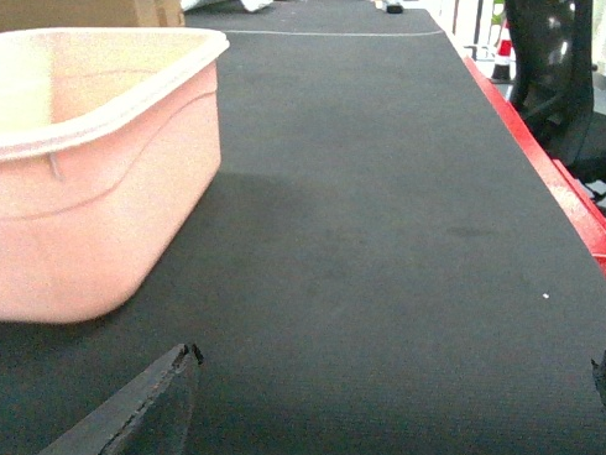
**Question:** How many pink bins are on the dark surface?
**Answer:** There is one pink bin.

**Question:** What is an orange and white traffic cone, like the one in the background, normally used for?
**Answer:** Warning people of hazards

**Question:** Teleop check — nudging the hand 7.6 cm forward, would it still be short of the box located at column 71, row 174?
**Answer:** yes

**Question:** Which way, and how far, should the hand shift sideways to be centered on the box located at column 71, row 174 in cm? Just the number. Count right as positive.
**Answer:** -16.4

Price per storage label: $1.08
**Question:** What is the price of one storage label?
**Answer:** $1.08 per label

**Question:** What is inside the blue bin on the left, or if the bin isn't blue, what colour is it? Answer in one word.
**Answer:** Pink

